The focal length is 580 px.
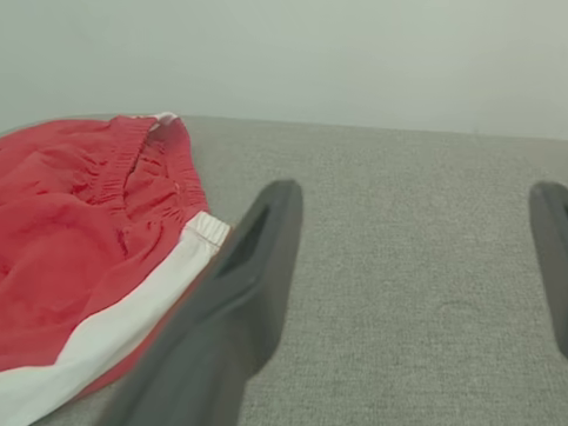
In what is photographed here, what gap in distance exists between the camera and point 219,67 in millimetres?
669

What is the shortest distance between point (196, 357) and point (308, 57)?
60.8 centimetres

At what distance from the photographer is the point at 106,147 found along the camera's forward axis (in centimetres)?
41.7

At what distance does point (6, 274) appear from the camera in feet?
1.021

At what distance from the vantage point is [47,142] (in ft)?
1.369

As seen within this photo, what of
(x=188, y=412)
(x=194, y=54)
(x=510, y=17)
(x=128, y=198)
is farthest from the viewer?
(x=194, y=54)

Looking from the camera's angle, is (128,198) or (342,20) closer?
(128,198)

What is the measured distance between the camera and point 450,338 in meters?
0.270

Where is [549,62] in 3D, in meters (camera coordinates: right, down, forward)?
(0.308, -0.176, 0.614)

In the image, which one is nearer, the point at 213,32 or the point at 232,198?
the point at 232,198

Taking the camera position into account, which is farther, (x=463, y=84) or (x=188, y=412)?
(x=463, y=84)

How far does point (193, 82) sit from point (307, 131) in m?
0.248

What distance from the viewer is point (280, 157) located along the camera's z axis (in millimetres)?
433

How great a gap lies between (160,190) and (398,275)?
0.163 metres

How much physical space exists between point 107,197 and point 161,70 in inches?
13.61

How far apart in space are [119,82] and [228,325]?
659mm

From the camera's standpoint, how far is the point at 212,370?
0.250 ft

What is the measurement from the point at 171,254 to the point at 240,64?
1.365 feet

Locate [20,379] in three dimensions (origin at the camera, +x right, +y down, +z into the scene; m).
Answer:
(-0.102, 0.065, 0.251)

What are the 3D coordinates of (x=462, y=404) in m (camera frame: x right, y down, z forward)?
(0.077, 0.083, 0.242)

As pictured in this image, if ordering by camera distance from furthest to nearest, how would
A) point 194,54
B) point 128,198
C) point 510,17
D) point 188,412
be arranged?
1. point 194,54
2. point 510,17
3. point 128,198
4. point 188,412

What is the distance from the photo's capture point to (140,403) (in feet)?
0.234

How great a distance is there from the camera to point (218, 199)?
384mm
